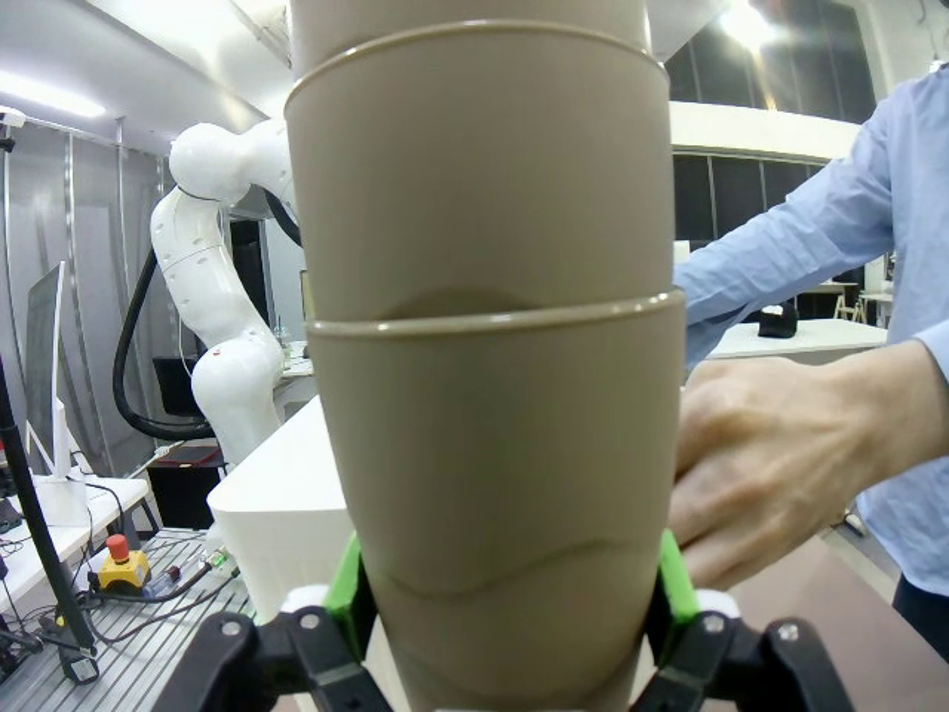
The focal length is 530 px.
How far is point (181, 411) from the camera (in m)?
2.675
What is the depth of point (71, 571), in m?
0.698
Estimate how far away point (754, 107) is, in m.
4.706
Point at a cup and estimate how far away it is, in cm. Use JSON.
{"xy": [501, 441], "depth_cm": 8.2}
